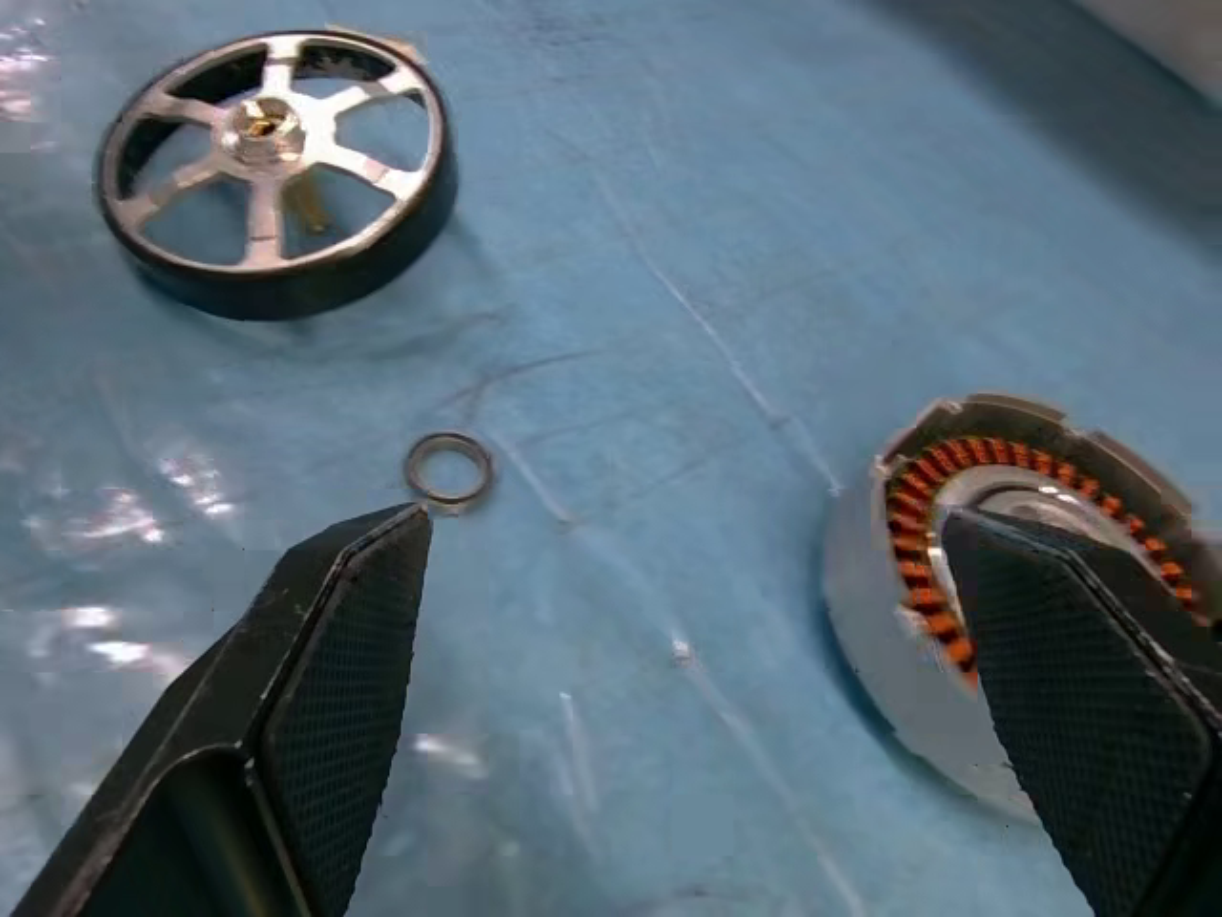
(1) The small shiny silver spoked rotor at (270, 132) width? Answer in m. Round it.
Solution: 0.08 m or so.
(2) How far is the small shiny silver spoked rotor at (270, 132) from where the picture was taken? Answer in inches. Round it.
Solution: Around 7 in.
